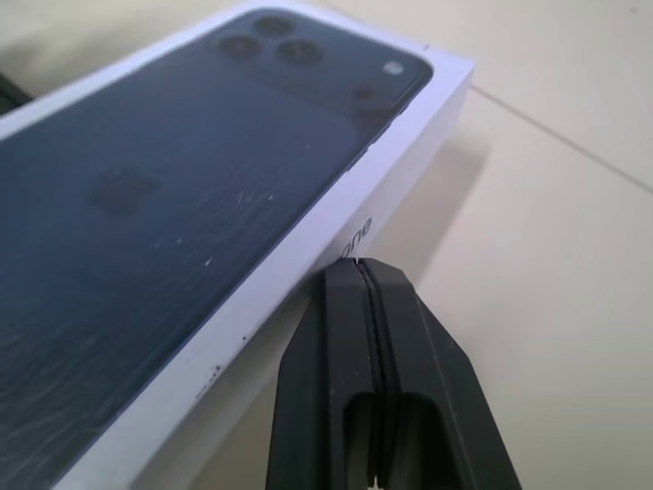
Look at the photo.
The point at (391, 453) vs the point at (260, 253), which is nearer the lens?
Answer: point at (391, 453)
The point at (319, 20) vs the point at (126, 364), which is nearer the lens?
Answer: point at (126, 364)
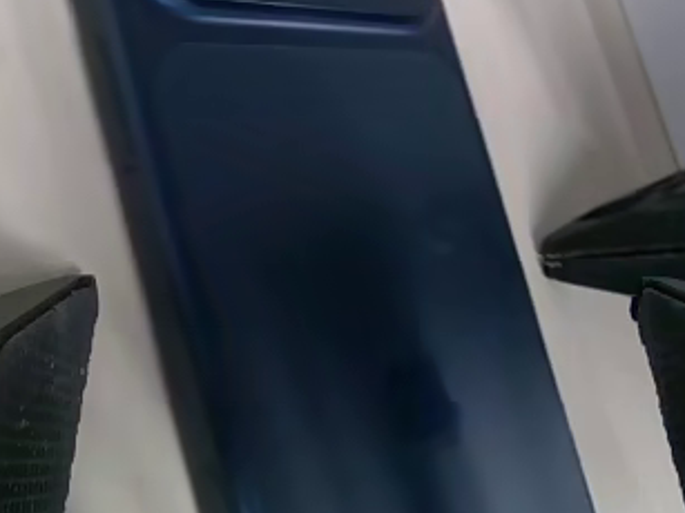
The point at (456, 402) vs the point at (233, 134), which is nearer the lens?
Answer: point at (233, 134)
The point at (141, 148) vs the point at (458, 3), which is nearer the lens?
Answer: point at (141, 148)
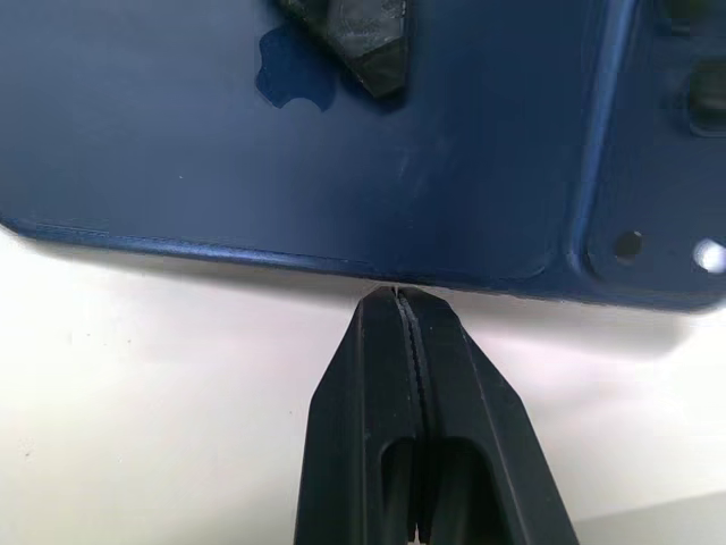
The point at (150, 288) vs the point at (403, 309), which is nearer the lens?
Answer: point at (403, 309)
